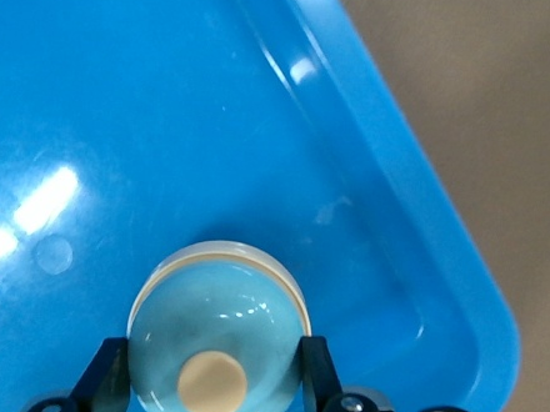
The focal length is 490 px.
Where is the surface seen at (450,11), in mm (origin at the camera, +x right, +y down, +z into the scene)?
(66, -73, 181)

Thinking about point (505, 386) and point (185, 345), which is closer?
point (185, 345)

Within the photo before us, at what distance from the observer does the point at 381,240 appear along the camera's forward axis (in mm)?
192

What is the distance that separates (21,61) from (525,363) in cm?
23.7

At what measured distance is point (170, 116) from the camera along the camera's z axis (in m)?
0.180

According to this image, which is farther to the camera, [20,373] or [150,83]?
[20,373]

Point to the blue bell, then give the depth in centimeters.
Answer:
(215, 353), 13.9 centimeters

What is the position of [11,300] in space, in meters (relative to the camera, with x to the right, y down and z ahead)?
(-0.107, 0.038, 0.191)

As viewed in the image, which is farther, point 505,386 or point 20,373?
point 20,373

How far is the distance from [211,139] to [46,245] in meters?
0.079

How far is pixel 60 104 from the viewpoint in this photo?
177 millimetres

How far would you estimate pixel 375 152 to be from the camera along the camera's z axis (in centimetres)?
15.8

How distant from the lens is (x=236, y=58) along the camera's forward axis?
0.580 feet

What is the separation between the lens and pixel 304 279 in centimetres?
19.6

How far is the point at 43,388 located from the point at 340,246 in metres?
0.138

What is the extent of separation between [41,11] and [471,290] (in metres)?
0.183

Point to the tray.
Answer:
[31,105]

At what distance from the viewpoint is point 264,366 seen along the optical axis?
0.146m

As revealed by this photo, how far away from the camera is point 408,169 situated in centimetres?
16.0
